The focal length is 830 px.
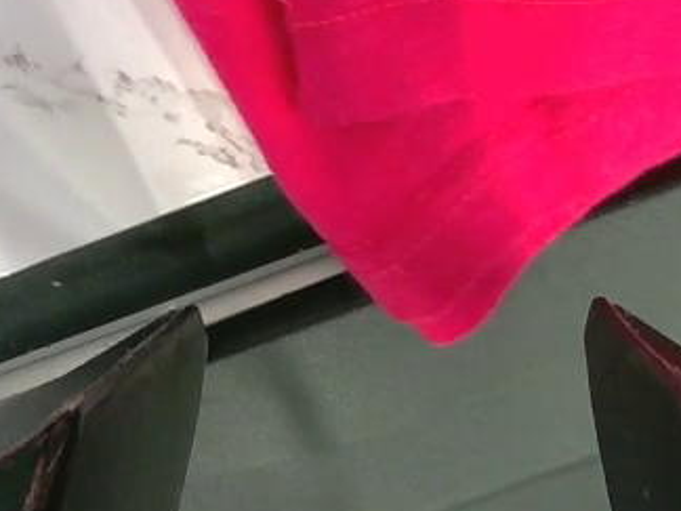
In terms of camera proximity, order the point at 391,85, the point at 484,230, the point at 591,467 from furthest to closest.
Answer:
the point at 591,467
the point at 484,230
the point at 391,85

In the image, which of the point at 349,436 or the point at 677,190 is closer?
the point at 677,190

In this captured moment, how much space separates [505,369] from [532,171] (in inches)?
2.03

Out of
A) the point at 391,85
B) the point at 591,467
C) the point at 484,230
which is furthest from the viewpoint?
the point at 591,467

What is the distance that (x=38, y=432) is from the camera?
93 millimetres

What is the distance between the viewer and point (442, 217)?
0.456 ft

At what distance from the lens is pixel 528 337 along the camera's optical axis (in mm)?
170

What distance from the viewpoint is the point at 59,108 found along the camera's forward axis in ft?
0.409

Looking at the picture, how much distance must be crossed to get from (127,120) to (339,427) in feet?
0.263

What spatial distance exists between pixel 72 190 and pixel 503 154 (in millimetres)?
70

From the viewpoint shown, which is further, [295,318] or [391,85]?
[295,318]

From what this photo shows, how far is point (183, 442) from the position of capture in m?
0.140

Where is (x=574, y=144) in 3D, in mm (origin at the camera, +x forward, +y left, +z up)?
(138, -40, 19)

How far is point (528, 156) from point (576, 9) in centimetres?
2.7

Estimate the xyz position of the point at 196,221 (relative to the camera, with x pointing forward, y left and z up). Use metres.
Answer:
(0.144, 0.025, 0.006)

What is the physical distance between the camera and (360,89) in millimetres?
117

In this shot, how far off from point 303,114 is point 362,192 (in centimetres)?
1.8

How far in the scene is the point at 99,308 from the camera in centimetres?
15.2

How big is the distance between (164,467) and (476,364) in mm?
70

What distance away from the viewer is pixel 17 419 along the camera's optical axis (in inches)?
3.83

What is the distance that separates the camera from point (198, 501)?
17.8 centimetres

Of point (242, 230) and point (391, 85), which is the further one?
point (242, 230)

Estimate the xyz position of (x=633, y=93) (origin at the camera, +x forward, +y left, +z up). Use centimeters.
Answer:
(13.4, -4.9, 2.7)
